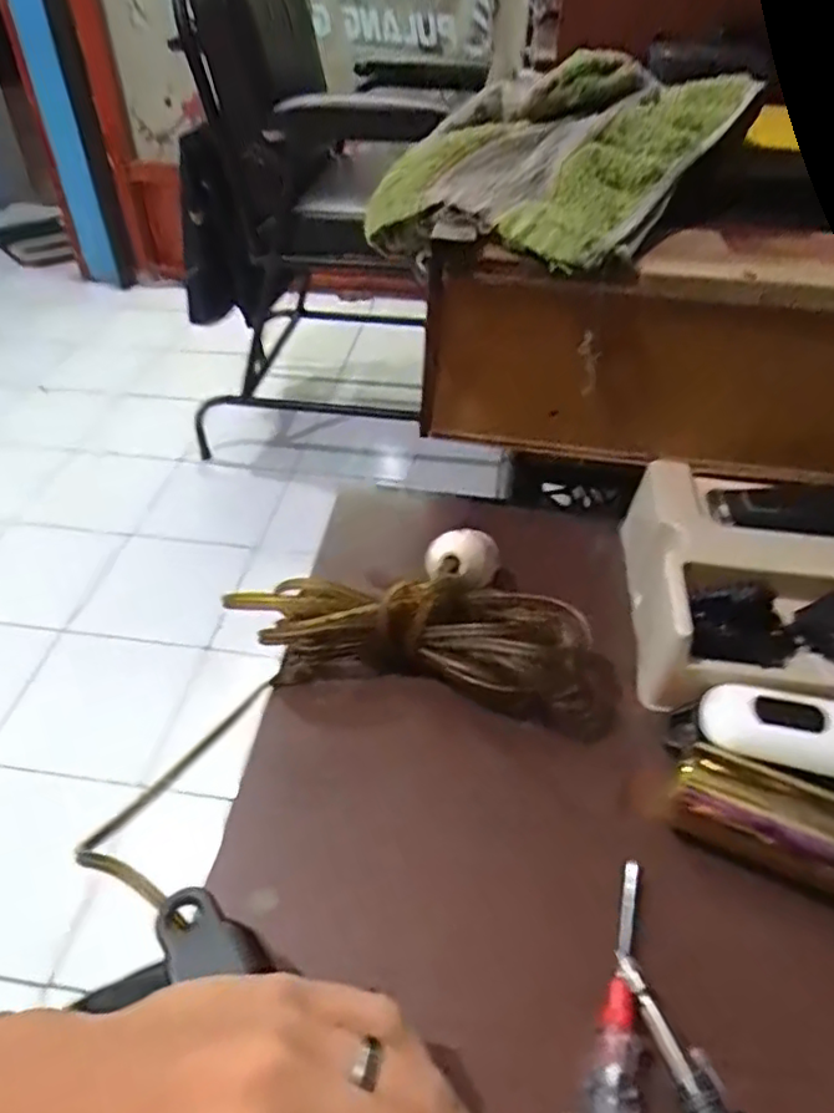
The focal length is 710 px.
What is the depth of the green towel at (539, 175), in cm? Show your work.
Edge pixels: (365, 237), (762, 82)
Real span ≈ 25.3 cm
Span in pixels = √((762 - 365)² + (237 - 82)²) = 426 px
Distance = focal length × real span / span in pixels = 710 × 25.3 / 426 = 42.2 cm
